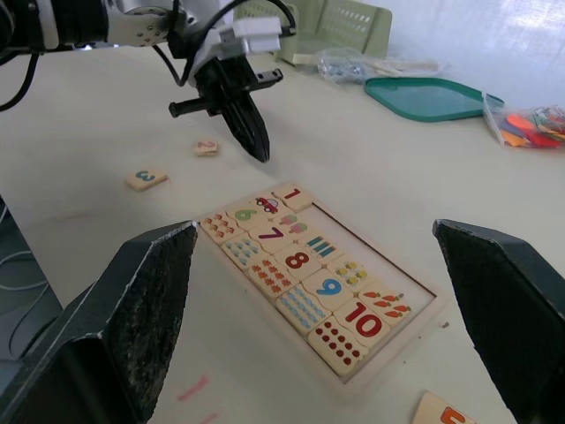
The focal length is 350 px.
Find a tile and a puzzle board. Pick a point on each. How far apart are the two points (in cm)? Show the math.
Tile: pixel (332, 340), depth ≈ 23.9 cm
Puzzle board: pixel (332, 293), depth ≈ 27.0 cm
Gap across the image ≈ 2.5 cm
Depth gap = 27.0 - 23.9 = 3.1 cm
Distance = √(gap across the image² + depth gap²) = √(2.5² + 3.1²) = 4.0 cm
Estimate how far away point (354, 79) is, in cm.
64.6
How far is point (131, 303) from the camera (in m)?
0.06
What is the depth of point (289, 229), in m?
0.32
